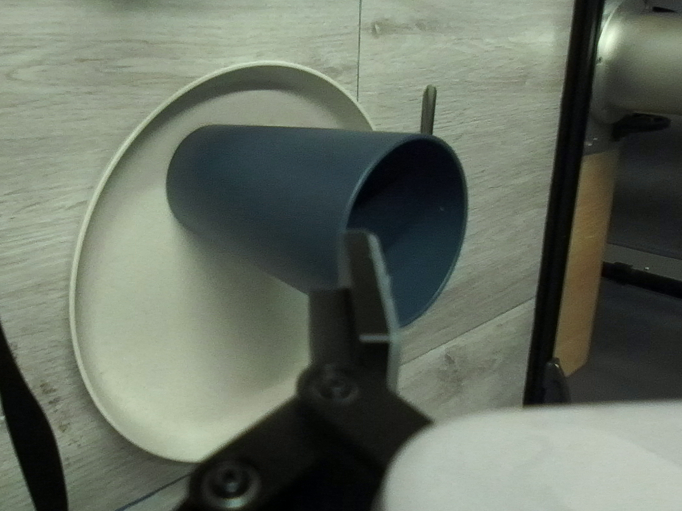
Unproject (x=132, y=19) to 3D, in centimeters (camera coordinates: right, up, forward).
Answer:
(-10.6, 12.1, 34.3)

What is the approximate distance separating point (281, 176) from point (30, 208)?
12.9cm

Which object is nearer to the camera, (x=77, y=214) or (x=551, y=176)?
(x=77, y=214)

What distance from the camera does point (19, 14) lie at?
30.2cm

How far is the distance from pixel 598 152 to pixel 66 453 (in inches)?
24.55

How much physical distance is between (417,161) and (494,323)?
1.349ft

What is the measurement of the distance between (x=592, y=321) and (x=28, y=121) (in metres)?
0.750

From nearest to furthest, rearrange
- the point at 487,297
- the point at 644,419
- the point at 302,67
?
the point at 644,419 → the point at 302,67 → the point at 487,297

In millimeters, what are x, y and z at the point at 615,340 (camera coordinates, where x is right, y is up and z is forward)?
(360, -113, 943)

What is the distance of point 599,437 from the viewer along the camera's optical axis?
8.4 centimetres

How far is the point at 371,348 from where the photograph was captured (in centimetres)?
11.5

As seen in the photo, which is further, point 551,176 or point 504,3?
point 551,176

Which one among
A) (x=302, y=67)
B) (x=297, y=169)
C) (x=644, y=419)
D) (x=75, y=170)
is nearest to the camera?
(x=644, y=419)

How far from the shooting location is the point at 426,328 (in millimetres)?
618

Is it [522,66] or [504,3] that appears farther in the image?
[522,66]

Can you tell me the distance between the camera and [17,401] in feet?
1.143

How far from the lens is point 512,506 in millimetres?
76

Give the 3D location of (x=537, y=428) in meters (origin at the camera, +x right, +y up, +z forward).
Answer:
(0.023, -0.021, 0.085)

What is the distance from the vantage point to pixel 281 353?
1.573ft

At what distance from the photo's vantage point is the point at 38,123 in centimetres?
32.1

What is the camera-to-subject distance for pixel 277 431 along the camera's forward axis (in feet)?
0.355

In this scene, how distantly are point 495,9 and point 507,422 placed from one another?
0.540 m

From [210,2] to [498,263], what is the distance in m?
0.405
